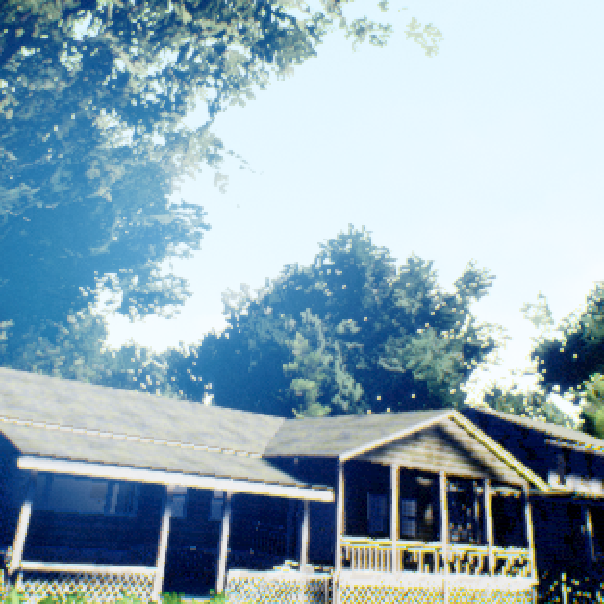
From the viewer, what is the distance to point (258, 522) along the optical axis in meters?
24.9

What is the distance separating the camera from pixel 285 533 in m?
23.4

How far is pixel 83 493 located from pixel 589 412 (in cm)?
5895

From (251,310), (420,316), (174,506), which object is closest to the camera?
(174,506)

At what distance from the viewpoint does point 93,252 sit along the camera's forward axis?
163 feet

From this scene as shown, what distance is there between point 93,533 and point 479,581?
14256mm

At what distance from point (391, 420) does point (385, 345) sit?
36504 mm

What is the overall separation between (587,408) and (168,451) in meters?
65.1

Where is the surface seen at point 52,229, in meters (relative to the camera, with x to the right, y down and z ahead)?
(-20.24, -5.90, 47.54)

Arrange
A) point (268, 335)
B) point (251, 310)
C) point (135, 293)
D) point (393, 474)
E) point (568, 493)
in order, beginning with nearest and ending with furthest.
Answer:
point (393, 474) < point (568, 493) < point (135, 293) < point (268, 335) < point (251, 310)

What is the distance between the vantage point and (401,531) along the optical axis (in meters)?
29.9

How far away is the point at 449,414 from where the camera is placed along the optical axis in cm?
2510

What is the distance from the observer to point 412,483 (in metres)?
30.9

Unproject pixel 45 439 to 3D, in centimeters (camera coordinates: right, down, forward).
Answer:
(-752, 390, 1786)

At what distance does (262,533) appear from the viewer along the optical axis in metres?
25.3

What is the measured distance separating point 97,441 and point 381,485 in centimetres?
1458

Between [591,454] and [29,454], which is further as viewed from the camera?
[591,454]

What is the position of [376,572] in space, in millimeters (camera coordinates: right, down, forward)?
(2264, 8719, 22178)

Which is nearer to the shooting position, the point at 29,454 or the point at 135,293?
the point at 29,454

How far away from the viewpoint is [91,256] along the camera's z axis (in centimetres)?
5232

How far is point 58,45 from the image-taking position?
959 cm

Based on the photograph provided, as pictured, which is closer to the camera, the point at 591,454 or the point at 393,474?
the point at 393,474

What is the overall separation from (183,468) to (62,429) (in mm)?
4610
